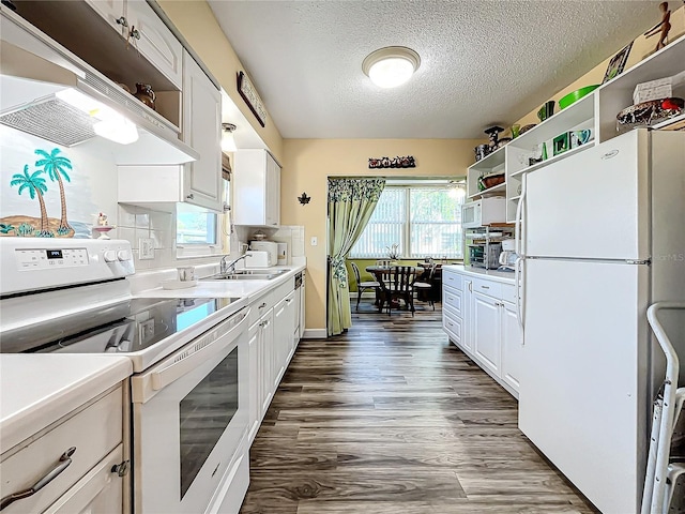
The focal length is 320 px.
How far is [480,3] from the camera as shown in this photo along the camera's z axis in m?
1.81

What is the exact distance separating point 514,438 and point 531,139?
2437 mm

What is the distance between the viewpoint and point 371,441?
191 cm

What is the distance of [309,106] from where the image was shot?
10.2 feet

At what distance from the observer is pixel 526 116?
3324 millimetres

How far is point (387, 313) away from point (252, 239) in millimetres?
2920

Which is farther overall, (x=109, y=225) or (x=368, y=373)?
(x=368, y=373)

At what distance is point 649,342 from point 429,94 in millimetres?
2459

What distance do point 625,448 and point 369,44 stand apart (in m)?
2.50

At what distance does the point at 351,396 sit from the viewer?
247cm

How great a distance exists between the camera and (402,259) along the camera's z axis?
7605mm

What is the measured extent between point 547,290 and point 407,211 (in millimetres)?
6080

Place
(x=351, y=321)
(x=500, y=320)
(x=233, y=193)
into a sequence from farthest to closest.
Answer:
(x=351, y=321) → (x=233, y=193) → (x=500, y=320)

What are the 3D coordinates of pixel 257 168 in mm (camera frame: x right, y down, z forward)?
(-850, -882, 3230)

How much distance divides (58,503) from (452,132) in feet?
13.7

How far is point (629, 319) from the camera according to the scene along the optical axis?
1212mm

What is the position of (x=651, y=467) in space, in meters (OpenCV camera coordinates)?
(1.06, 0.73, 1.12)

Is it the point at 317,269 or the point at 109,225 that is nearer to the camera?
the point at 109,225

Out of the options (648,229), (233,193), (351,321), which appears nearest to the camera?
(648,229)

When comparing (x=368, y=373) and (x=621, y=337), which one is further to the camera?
(x=368, y=373)

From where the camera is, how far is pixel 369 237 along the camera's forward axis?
766cm

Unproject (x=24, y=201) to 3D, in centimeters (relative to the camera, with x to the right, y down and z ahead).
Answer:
(-105, -18, 107)

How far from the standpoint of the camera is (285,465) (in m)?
1.70
